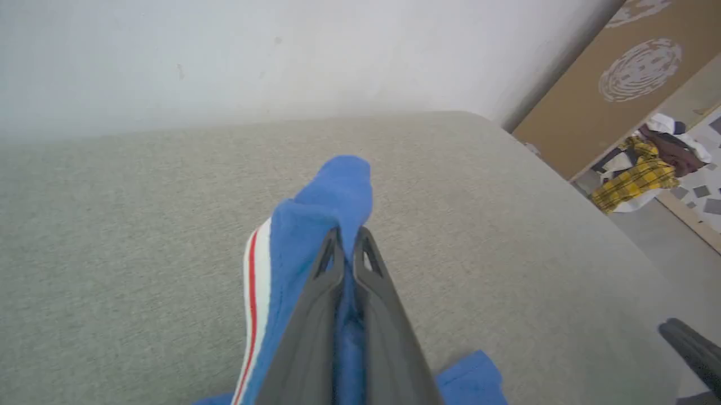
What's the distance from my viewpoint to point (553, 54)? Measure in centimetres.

About 69.2 centimetres

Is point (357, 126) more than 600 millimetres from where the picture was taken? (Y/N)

N

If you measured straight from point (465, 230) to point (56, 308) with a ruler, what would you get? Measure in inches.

About 13.2 inches

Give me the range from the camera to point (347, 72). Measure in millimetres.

About 451 millimetres

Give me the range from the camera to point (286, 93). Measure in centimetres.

About 42.7 centimetres

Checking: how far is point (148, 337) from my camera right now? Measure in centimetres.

About 14.9 centimetres

